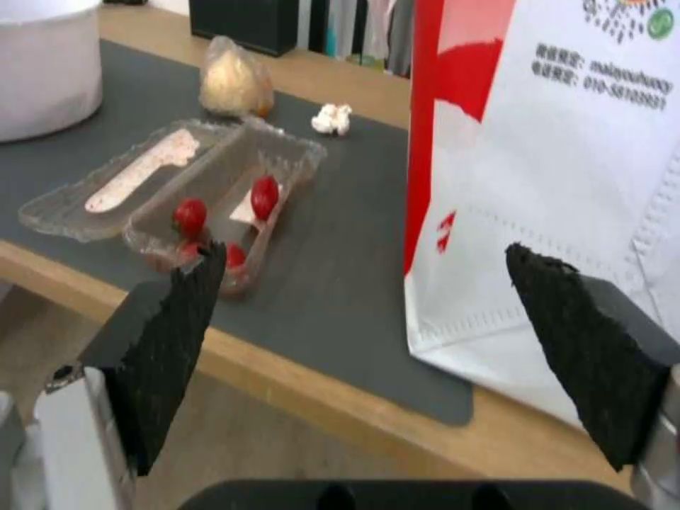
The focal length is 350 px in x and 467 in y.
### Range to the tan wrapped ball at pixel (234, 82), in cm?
45.4 cm from the camera.

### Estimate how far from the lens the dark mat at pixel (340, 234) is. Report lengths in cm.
The depth is 34.1 cm.

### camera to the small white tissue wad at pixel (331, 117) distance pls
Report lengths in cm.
Depth: 48.8 cm.

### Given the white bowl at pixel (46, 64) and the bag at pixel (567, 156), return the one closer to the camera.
The bag is the nearer one.

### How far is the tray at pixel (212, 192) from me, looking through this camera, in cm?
Somewhere near 33.5 cm.

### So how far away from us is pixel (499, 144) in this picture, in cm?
18.5 cm.

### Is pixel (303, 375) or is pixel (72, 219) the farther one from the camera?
The more distant is pixel (72, 219).

